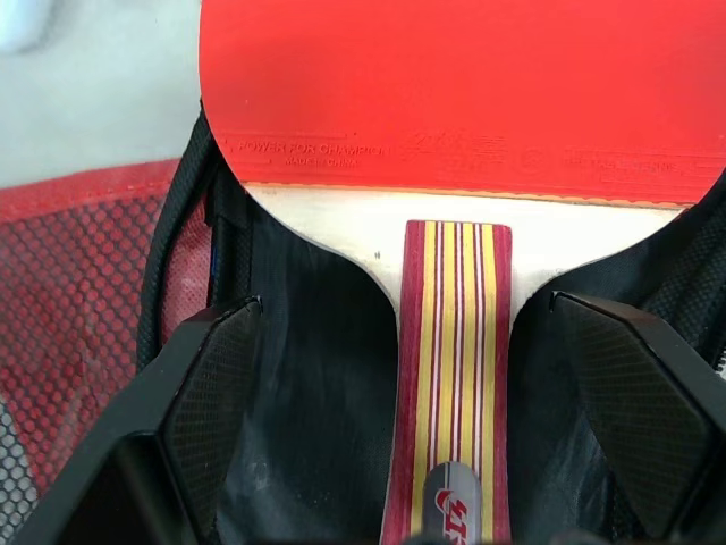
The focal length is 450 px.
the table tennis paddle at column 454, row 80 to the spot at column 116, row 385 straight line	12.4 cm.
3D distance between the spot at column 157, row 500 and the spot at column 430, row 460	5.4 cm.
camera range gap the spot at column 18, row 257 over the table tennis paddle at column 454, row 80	2.7 cm.
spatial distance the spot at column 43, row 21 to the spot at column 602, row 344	21.6 cm.
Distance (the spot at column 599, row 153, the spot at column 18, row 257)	17.0 cm.
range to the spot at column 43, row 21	16.8 cm.
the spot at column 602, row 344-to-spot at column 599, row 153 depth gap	2.3 cm.
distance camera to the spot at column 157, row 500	6.1 cm.
